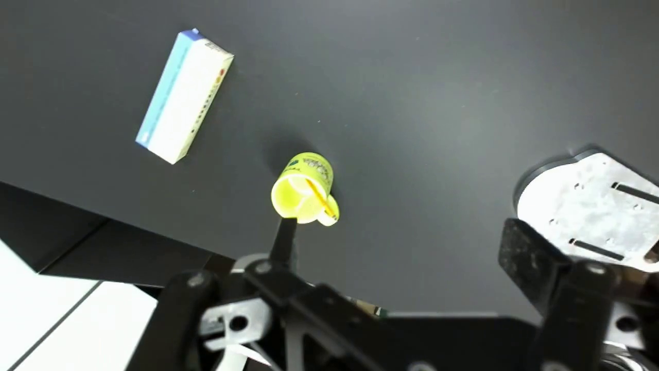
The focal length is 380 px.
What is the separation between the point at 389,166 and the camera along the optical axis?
64.3 cm

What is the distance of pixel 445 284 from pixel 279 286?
0.700m

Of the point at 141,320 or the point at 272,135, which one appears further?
the point at 141,320

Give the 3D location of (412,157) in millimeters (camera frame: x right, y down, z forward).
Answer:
(136, -50, 630)

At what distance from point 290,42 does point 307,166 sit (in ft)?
0.620

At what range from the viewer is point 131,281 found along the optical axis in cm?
105.9

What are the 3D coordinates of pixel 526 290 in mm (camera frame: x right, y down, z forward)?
(73, 39, 141)

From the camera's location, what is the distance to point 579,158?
1.929 ft

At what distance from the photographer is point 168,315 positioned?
0.305 ft

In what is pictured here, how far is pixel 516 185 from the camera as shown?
2.069 feet

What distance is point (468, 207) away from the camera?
0.660 metres

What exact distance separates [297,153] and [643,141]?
1.767 ft

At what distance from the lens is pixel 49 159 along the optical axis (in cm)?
72.2

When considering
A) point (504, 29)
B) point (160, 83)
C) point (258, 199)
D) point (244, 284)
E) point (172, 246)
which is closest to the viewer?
point (244, 284)

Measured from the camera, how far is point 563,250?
2.146ft

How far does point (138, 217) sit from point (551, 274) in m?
0.783

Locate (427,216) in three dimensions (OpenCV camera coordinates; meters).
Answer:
(0.173, 0.051, 0.677)

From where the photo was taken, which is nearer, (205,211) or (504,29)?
(504,29)

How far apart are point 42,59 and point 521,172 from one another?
817 millimetres

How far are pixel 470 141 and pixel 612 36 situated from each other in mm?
227

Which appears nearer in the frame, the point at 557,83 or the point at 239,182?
the point at 557,83

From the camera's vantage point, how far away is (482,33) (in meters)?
0.535

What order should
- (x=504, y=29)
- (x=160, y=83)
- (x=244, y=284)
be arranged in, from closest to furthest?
(x=244, y=284) < (x=504, y=29) < (x=160, y=83)
